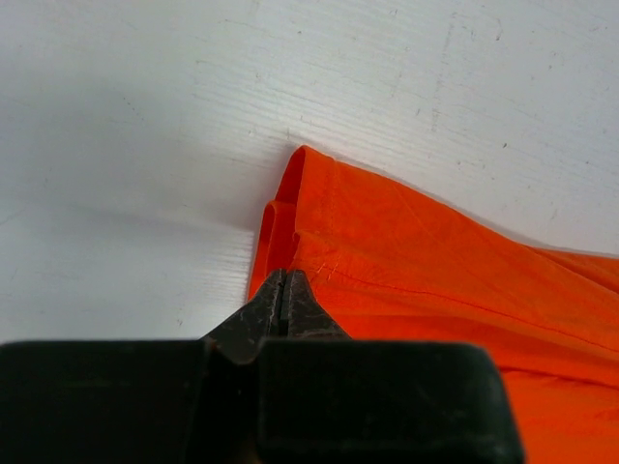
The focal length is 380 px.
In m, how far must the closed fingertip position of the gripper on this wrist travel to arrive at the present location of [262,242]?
0.065

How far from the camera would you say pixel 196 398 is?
0.127ft

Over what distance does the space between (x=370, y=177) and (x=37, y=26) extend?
0.570ft

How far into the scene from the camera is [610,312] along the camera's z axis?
0.289 m

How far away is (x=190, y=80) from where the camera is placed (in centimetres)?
18.3

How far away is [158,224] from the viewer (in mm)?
196

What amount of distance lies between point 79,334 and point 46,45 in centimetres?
14.1

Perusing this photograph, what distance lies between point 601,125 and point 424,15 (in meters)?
0.152

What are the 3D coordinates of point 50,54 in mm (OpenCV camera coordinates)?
(-111, -80, 166)

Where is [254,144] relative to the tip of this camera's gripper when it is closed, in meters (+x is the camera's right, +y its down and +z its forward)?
(-0.019, -0.064, 0.049)

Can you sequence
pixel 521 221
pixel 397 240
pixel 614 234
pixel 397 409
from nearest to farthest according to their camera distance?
pixel 397 409 → pixel 397 240 → pixel 521 221 → pixel 614 234

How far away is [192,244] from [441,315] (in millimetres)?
158

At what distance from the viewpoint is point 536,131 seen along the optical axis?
0.242 metres

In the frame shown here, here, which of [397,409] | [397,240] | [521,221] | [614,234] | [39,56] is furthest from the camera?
[614,234]

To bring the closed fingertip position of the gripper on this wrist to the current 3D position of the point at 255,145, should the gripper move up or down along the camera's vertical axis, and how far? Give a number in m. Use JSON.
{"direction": "up", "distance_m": 0.064}

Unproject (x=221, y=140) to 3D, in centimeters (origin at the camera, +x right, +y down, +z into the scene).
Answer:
(-4.1, -4.9, 19.4)

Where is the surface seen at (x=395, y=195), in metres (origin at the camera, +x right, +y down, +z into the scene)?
(0.055, -0.023, 0.224)

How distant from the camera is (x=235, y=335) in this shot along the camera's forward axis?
8.3 centimetres

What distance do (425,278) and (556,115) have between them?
13.9 cm

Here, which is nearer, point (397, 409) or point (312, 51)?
point (397, 409)

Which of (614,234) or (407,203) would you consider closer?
(407,203)

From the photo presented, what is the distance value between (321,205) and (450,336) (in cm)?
13.1

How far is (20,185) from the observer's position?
176mm

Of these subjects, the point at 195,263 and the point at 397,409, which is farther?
the point at 195,263

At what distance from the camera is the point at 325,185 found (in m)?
0.208

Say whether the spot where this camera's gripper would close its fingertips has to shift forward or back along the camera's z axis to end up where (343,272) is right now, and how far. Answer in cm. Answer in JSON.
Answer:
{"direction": "forward", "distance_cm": 5.0}

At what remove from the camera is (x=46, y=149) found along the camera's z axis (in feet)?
0.574
